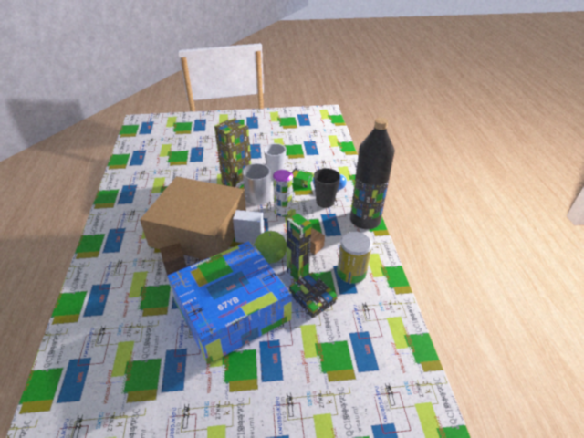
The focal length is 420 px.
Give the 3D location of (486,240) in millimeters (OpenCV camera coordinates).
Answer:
(1074, 118, 2314)

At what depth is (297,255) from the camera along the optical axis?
37.77 inches

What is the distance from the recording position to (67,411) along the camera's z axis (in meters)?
0.789

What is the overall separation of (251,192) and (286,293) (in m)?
0.414

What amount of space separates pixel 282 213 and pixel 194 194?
9.67 inches

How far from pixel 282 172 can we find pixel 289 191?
0.174 feet

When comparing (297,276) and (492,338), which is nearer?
(297,276)

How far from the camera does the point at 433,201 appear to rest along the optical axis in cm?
256.1

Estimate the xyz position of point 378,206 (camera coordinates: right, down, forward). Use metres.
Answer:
(0.227, -0.032, 1.107)

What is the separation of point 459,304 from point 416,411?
133.0 centimetres

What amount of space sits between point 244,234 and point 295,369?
0.382m

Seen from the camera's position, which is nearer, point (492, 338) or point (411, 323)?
point (411, 323)

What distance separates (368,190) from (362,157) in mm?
92

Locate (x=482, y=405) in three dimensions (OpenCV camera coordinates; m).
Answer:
(0.745, 0.730, 1.642)

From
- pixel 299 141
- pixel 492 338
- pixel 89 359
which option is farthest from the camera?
pixel 492 338

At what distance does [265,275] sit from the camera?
911 millimetres

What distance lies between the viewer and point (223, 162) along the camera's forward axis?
123.1 centimetres

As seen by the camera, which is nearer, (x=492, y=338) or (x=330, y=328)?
(x=330, y=328)

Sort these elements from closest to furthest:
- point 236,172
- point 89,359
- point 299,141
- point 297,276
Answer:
point 89,359, point 297,276, point 236,172, point 299,141

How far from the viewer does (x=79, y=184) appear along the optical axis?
8.745ft

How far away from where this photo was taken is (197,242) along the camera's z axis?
3.381ft

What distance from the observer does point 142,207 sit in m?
1.221

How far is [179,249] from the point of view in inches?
40.52
